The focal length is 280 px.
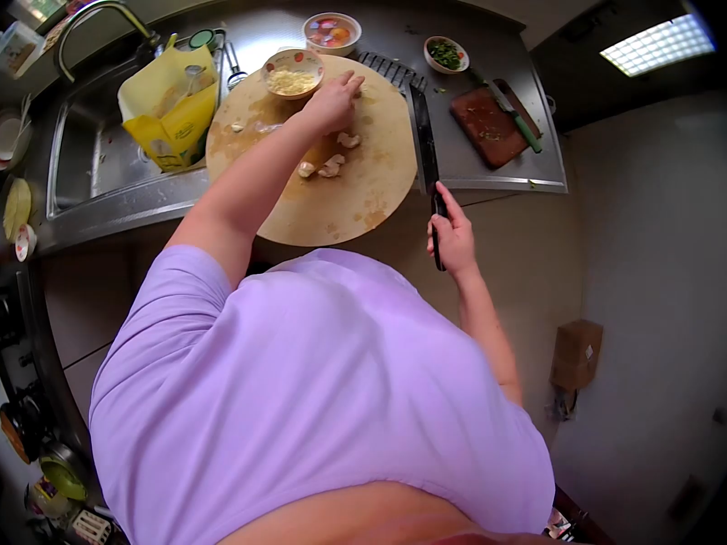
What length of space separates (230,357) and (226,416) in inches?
1.56

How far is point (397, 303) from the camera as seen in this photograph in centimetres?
31.8

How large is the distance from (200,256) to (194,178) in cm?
39.9

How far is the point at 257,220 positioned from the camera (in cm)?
28.2

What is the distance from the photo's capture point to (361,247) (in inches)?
49.06

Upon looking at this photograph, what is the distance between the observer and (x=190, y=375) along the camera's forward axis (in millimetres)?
134

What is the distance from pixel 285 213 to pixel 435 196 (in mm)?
251

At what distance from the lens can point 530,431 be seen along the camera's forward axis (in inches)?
8.39

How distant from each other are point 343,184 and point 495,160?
0.375 m

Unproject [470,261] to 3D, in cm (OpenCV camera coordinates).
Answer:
(16.0, -1.6, 39.7)

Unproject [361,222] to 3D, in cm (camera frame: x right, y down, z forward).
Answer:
(-0.3, -8.7, 48.5)

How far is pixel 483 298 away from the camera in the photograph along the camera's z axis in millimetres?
392

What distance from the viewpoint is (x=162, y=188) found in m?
0.469

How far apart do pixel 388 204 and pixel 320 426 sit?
1.348 feet

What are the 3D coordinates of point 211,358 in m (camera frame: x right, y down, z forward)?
(-0.093, 0.053, 0.148)

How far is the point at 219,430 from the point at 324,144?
46.6cm

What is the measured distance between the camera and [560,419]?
1657 mm

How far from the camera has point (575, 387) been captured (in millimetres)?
1582
